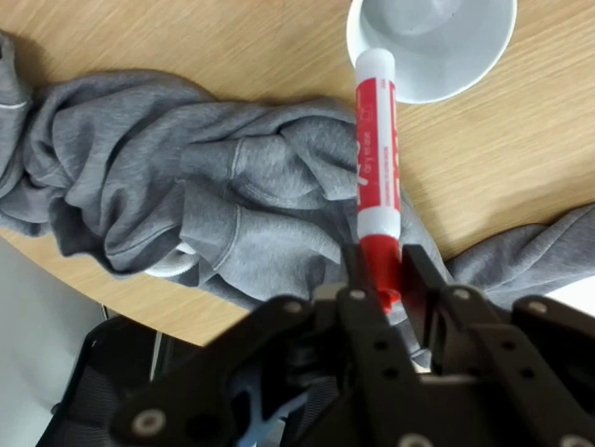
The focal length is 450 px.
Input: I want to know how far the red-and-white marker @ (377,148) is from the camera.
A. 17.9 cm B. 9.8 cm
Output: A
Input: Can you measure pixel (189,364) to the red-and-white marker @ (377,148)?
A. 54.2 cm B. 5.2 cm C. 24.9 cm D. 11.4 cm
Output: D
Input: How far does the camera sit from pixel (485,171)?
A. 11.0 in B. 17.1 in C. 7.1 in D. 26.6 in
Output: B
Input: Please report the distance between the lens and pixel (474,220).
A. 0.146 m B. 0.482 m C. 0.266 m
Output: B
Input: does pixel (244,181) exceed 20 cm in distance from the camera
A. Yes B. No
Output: A
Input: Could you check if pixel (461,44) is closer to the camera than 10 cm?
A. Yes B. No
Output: B
